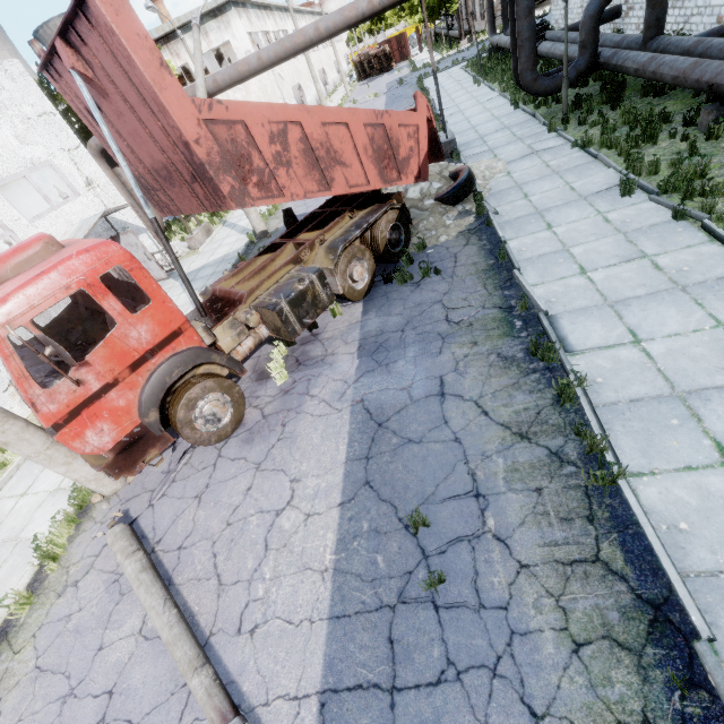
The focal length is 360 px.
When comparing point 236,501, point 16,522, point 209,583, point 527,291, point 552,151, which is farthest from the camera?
point 552,151

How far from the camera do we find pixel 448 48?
42.7 meters

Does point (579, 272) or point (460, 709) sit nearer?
point (460, 709)

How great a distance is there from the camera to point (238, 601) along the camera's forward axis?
4.56 meters

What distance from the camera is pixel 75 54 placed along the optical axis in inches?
198

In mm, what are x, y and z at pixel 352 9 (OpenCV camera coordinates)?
(-309, -11309, 11617)

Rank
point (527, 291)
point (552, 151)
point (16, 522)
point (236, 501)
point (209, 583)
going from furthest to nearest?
point (552, 151), point (16, 522), point (527, 291), point (236, 501), point (209, 583)

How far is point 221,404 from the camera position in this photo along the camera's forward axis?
21.2 ft

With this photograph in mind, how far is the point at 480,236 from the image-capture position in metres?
8.98

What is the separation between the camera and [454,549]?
4.09m

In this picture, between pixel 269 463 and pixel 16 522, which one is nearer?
pixel 269 463

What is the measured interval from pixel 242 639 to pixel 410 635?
2.00 m

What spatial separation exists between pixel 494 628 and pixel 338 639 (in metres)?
1.63

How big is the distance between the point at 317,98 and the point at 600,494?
56425 millimetres

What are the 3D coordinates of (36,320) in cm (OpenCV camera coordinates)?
(-1021, -130, 1136)

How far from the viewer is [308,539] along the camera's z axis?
4832mm

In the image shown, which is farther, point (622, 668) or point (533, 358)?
point (533, 358)

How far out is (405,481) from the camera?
494cm

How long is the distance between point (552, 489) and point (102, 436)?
6.01 m

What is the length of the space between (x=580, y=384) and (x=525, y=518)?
1.97 meters

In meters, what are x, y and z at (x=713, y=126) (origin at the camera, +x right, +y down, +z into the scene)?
(8.04, -5.40, 8.29)

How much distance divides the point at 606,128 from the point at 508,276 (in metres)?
6.41

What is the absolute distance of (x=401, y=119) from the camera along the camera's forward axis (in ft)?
26.2
